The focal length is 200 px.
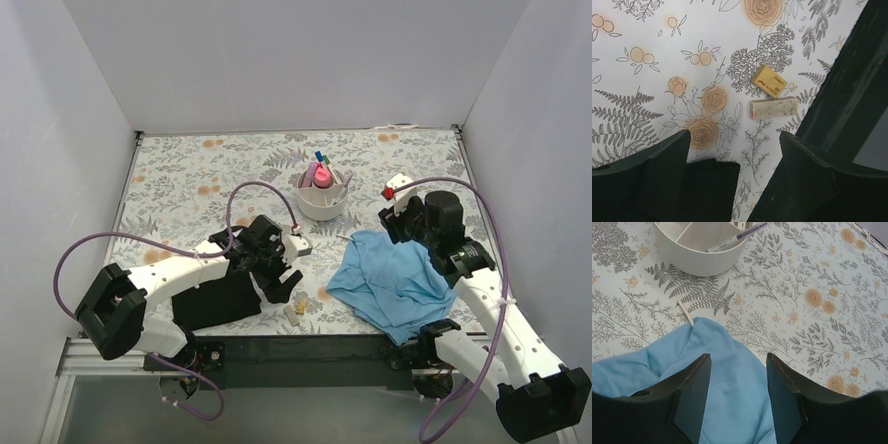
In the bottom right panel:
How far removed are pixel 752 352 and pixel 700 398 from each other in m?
0.237

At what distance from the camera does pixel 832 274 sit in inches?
16.86

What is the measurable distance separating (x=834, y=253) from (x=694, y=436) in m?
0.479

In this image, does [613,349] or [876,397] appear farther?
[613,349]

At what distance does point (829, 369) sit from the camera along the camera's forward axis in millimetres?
381

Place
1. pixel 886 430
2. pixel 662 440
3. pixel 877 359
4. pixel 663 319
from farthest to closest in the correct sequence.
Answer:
pixel 877 359
pixel 663 319
pixel 662 440
pixel 886 430

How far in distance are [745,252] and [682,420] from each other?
36.2cm

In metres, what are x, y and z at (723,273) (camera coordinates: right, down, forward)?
(-0.030, -0.112, 0.362)

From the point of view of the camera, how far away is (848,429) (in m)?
0.043

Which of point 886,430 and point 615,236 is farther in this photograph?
point 615,236

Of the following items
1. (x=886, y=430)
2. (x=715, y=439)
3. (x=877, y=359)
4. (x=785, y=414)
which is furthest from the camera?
(x=877, y=359)

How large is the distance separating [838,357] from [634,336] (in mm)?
379

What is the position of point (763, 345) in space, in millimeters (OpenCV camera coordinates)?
(43, 23, 355)

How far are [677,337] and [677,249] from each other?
132 millimetres

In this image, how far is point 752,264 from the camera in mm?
381

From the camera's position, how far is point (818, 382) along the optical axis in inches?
14.58

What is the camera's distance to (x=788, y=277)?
0.397 metres

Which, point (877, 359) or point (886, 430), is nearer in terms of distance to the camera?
point (886, 430)

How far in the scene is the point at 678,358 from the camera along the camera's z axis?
0.304 meters

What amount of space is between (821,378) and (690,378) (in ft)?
1.116

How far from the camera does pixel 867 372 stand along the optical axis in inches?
15.88

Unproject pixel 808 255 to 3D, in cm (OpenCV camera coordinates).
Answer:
(15.1, -16.9, 42.1)

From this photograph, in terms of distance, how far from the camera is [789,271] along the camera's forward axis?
401 millimetres
